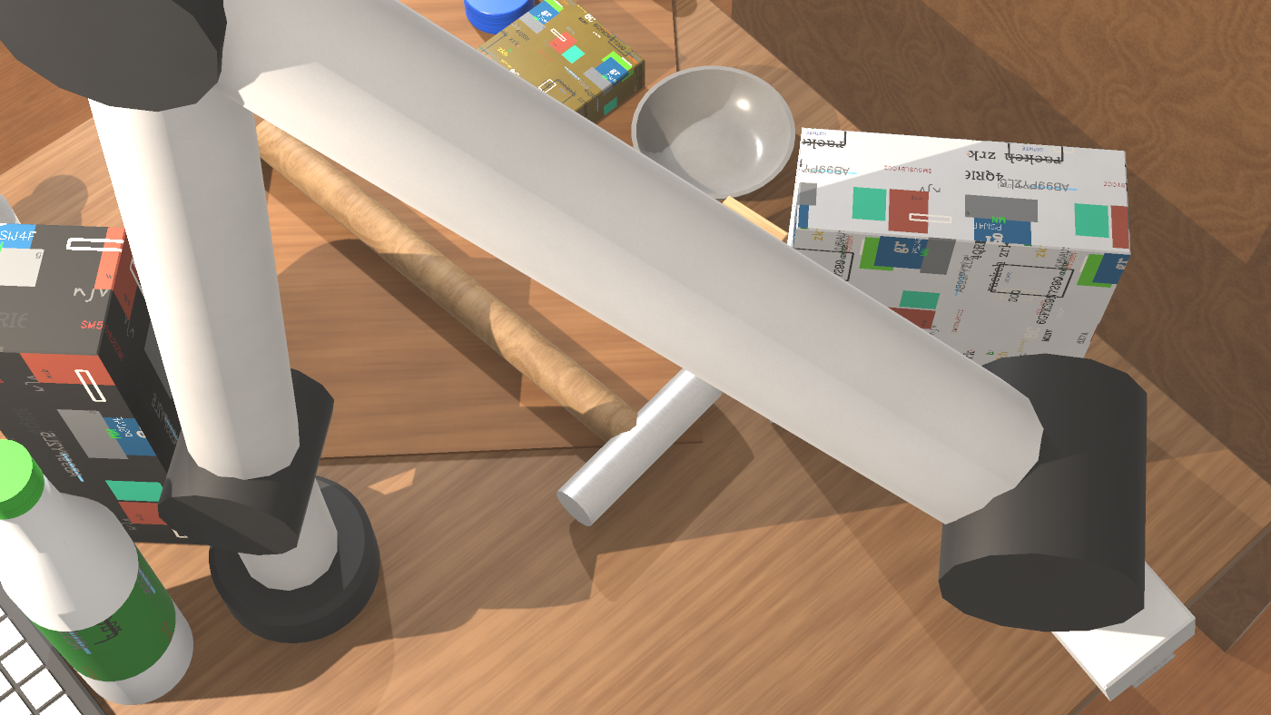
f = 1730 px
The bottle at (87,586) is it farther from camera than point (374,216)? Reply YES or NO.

NO

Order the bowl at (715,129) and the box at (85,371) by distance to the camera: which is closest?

box

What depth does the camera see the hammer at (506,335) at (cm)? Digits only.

99.9

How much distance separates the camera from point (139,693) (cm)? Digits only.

90.9

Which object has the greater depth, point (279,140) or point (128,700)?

point (279,140)

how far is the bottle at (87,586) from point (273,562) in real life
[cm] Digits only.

10.7

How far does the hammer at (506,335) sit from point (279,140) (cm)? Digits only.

20.1

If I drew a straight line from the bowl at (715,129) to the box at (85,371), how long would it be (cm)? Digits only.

45.7

